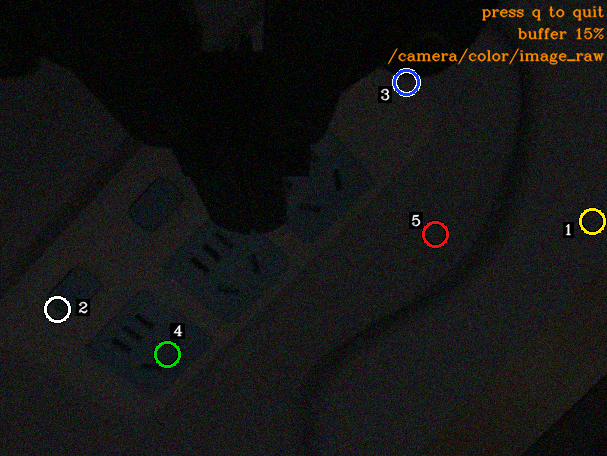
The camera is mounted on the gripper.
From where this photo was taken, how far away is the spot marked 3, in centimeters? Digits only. 14.3
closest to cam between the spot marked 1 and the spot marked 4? spot marked 4
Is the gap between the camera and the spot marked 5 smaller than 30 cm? Yes.
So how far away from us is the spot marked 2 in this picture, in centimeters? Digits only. 13.9
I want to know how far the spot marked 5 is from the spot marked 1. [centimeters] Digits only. 9.0
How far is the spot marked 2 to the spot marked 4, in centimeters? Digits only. 4.2
